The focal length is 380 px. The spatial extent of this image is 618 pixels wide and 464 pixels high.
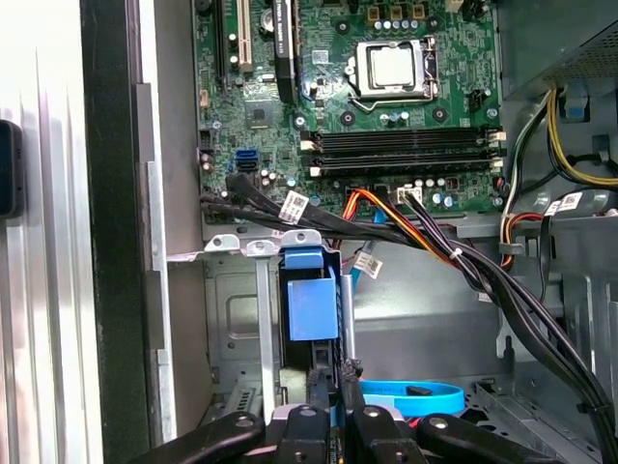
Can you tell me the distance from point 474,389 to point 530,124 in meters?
0.22

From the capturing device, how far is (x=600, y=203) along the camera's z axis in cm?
29.6

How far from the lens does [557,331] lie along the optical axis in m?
0.22

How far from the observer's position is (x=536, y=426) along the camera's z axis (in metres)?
0.25

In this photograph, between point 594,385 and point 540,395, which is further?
point 540,395

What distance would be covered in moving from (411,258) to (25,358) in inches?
13.29

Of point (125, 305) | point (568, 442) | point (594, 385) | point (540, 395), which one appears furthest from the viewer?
point (540, 395)

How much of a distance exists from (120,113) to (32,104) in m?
0.24

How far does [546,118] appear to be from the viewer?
31.5 cm

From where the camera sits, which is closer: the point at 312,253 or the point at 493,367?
the point at 312,253

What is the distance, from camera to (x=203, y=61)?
307 mm

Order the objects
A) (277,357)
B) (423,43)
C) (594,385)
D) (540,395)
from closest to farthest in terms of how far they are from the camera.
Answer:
(277,357) < (594,385) < (540,395) < (423,43)

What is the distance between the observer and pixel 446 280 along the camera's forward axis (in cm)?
32.9

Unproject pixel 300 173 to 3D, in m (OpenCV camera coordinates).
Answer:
(-0.007, -0.050, 0.307)

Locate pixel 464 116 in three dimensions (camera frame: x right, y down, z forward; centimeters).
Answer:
(12.8, -9.8, 31.1)

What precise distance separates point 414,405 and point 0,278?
13.51 inches

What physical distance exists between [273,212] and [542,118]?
23.2 cm

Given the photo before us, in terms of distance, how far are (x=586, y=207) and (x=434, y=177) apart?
0.346 ft

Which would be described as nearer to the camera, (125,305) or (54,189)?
(125,305)

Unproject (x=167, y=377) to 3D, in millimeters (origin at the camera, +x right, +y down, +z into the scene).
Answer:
(-58, 58, 155)

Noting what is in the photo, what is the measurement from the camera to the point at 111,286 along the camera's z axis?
0.15 meters

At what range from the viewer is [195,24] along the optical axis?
12.13 inches

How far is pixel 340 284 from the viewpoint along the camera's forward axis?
7.04 inches
